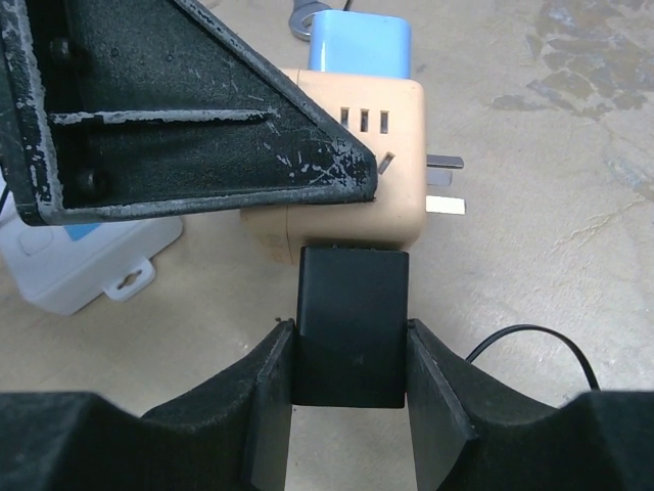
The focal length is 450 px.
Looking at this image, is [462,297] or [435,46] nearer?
[462,297]

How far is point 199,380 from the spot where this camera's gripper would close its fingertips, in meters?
0.105

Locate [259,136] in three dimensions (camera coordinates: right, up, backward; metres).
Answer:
(-0.017, 0.028, -0.115)

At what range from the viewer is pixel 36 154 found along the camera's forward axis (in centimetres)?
10.0

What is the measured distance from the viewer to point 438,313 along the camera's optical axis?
216 mm

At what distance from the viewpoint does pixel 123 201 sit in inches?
4.43

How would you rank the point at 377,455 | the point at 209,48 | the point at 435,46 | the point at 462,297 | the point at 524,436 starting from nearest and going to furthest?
the point at 524,436 < the point at 209,48 < the point at 377,455 < the point at 462,297 < the point at 435,46

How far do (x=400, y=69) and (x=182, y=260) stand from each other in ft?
0.500

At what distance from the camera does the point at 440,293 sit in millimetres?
220

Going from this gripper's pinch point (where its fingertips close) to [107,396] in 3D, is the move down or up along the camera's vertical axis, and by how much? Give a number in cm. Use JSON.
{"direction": "down", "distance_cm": 4.5}

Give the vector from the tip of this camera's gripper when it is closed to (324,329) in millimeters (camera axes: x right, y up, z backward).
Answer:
(-9, 3, 17)

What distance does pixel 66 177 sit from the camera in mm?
104

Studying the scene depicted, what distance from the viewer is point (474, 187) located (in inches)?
9.63

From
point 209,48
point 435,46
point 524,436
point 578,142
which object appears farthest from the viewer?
point 435,46

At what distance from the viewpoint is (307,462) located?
19.5 centimetres

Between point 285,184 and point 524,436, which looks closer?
point 524,436

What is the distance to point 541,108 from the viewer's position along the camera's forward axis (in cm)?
26.3

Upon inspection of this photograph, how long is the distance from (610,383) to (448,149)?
148 mm

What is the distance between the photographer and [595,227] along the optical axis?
22.4 cm

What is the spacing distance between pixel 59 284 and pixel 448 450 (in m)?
0.212

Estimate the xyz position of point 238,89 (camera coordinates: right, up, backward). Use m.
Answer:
(-0.022, 0.039, -0.113)

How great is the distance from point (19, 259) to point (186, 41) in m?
0.176

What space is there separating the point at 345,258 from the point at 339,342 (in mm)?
25

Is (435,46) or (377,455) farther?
(435,46)

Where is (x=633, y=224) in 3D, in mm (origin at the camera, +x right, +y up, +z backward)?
(162, 11, -222)

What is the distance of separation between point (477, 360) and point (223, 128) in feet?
0.512

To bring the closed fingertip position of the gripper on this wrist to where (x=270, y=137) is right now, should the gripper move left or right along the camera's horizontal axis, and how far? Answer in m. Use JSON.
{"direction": "left", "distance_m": 0.023}
